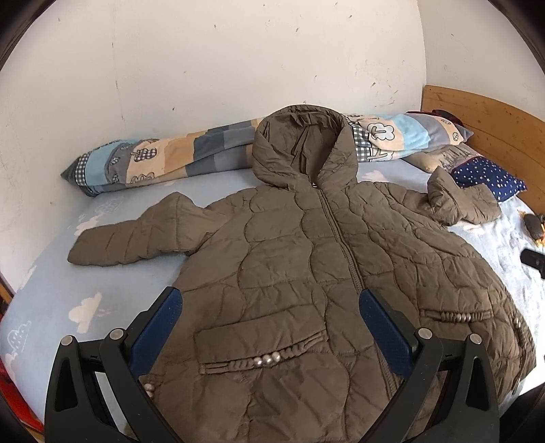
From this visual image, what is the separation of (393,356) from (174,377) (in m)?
0.201

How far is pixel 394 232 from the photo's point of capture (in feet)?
1.069

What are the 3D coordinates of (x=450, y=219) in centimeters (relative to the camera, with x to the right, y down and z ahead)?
(38.1, -1.7, 32.6)

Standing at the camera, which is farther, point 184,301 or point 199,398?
point 184,301

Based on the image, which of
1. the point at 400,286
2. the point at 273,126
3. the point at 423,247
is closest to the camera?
the point at 400,286

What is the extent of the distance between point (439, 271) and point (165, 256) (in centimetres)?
46.5

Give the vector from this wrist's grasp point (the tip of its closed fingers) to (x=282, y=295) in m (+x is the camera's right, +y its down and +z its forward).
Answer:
(0.014, 0.046, 0.112)

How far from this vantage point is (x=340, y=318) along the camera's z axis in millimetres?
209

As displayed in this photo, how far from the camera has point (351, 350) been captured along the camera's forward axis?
17.7cm

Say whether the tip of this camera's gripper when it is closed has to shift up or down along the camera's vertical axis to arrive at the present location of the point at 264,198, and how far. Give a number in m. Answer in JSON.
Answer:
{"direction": "up", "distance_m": 0.103}

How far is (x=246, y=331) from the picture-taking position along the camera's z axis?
0.203 meters

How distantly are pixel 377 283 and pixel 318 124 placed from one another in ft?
1.604

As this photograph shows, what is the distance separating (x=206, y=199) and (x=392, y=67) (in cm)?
121.9

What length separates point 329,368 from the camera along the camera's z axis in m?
0.165

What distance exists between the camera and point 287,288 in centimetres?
25.0

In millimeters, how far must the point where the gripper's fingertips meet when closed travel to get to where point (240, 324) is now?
110

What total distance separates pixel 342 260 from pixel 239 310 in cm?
15.9

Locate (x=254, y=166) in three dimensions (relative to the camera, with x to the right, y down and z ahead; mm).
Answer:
(-44, -171, 562)

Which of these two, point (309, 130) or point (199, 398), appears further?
point (309, 130)

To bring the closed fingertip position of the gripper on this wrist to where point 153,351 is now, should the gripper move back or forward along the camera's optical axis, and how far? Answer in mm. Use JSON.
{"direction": "back", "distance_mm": 62}

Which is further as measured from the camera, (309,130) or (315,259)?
(309,130)

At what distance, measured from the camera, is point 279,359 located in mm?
178

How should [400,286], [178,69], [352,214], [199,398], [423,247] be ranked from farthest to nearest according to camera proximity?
[178,69] → [352,214] → [423,247] → [400,286] → [199,398]

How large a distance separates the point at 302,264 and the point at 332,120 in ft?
1.463

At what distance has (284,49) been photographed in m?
0.781

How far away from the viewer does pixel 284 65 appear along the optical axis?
83.8 centimetres

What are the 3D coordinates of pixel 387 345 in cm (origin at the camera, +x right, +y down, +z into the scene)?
(5.0, 5.1, 7.0)
